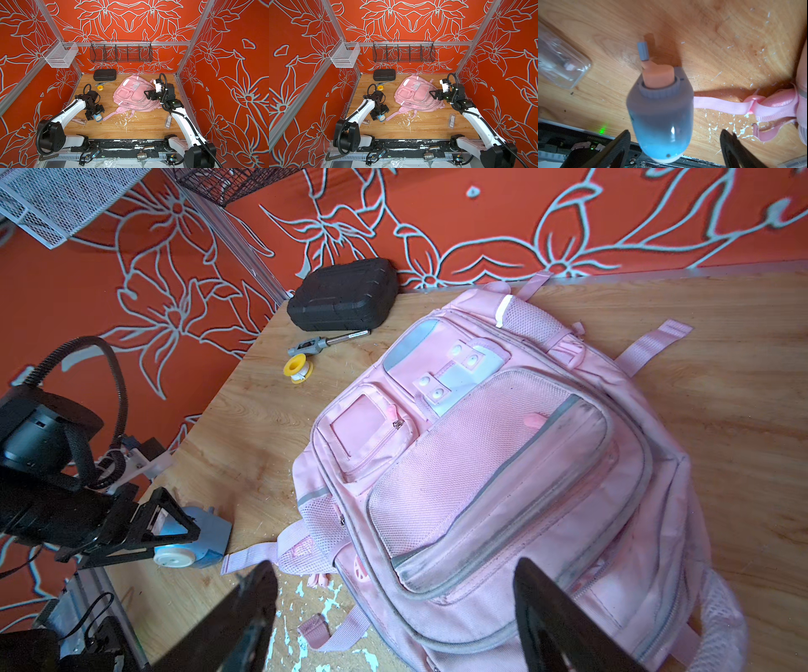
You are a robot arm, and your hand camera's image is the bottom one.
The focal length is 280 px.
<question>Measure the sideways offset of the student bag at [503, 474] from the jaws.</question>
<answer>Right by 9.1cm</answer>
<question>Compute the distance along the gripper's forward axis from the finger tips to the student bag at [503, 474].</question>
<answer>12.0cm</answer>
